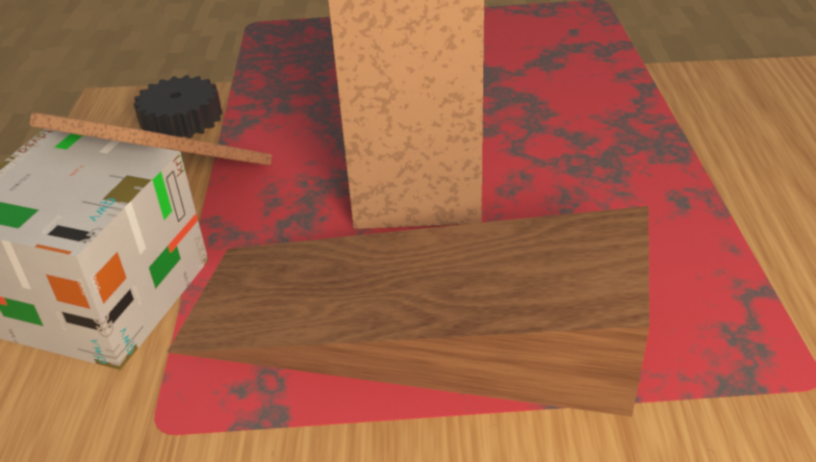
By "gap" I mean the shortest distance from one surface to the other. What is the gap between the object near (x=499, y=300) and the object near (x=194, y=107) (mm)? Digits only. 100
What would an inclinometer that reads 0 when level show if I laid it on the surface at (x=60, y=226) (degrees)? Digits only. 0
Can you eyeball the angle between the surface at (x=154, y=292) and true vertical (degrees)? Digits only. 0
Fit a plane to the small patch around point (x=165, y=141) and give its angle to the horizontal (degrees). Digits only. 90
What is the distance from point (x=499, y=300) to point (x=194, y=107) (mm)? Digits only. 226
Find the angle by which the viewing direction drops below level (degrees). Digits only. 39
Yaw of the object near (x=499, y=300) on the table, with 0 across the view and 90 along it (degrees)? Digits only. 12
